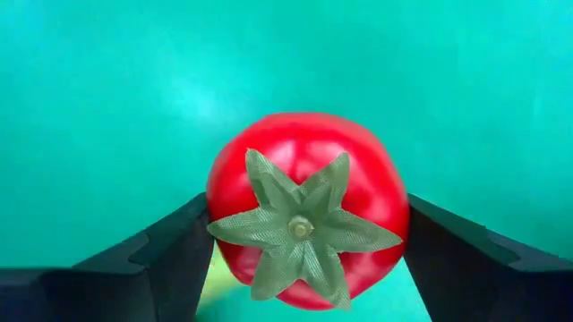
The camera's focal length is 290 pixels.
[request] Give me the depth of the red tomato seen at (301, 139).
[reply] ~8.7 cm.
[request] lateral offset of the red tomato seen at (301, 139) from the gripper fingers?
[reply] 0.6 cm left.
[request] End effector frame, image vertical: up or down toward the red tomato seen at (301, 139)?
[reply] Up.
